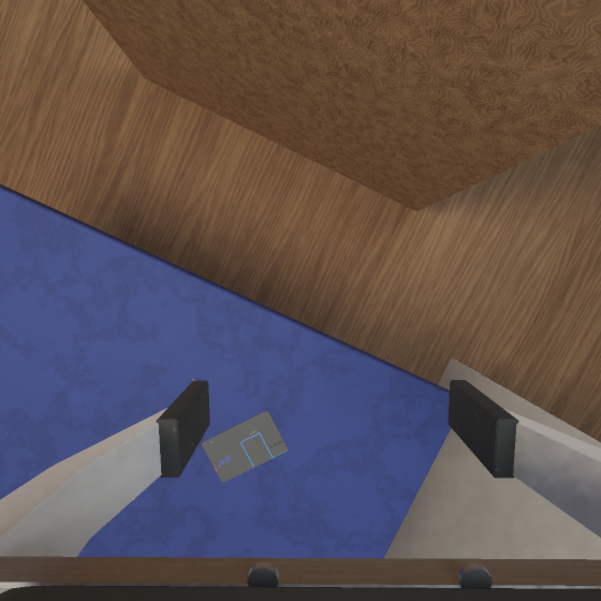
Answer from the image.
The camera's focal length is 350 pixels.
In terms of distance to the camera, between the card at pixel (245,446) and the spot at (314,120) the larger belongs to the spot at (314,120).
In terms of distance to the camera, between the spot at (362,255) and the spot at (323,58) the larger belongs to the spot at (362,255).
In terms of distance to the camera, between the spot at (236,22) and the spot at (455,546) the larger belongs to the spot at (455,546).
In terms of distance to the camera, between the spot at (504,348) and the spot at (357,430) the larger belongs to the spot at (504,348).
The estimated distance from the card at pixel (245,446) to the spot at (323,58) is 22 in.
